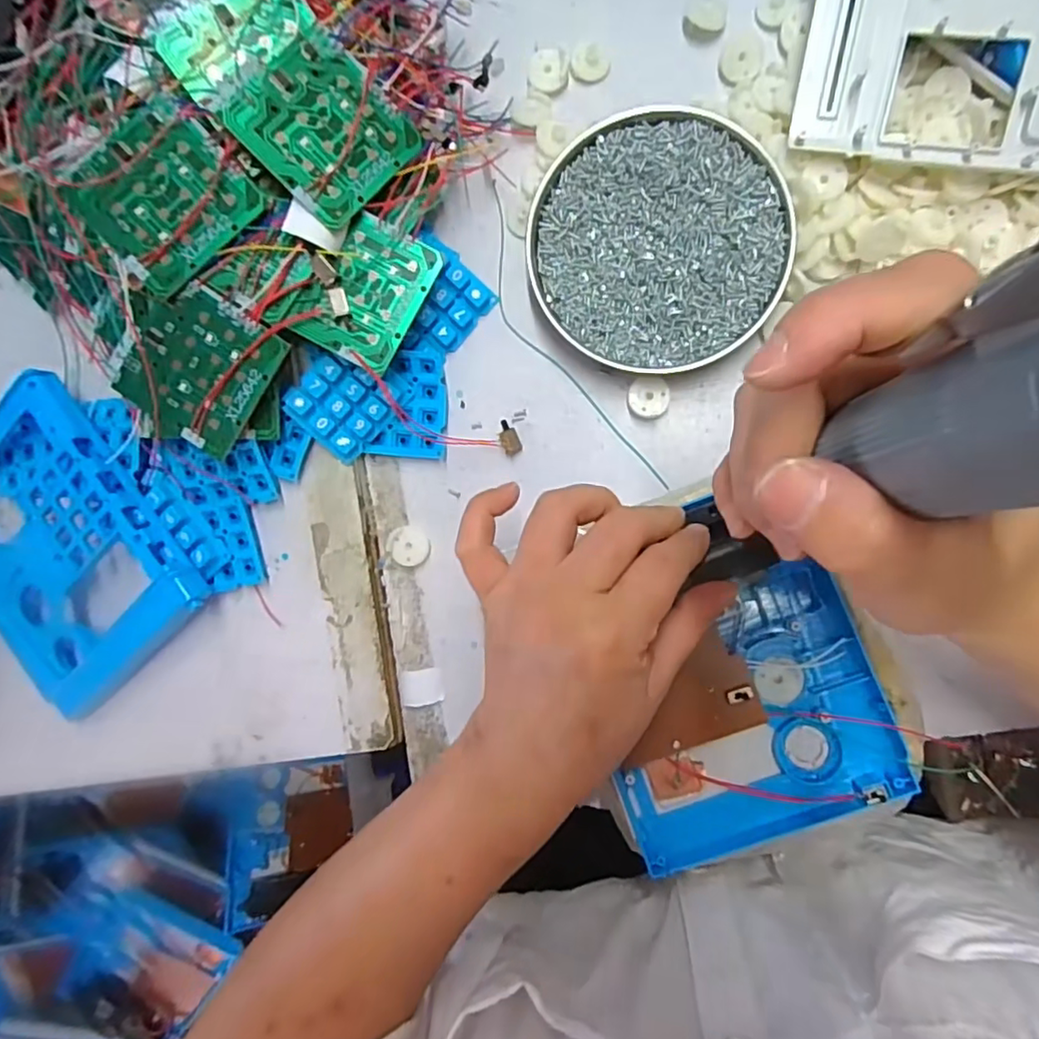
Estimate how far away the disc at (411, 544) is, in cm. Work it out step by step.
Opposite edges: (386, 547), (430, 547)
Actual span ≈ 2.6 cm
Apparent span = 430 − 386 = 44 px
Focal length ≈ 600 px
Distance = focal length × actual span / apparent span = 600 × 2.6 / 44 = 35.5 cm
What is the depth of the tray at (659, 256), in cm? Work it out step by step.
Opposite edges: (525, 237), (796, 236)
Actual span ≈ 14.9 cm
Apparent span = √((796 − 525)² + (237 − 236)²) = 271 px
Distance = focal length × actual span / apparent span = 600 × 14.9 / 271 = 33.0 cm
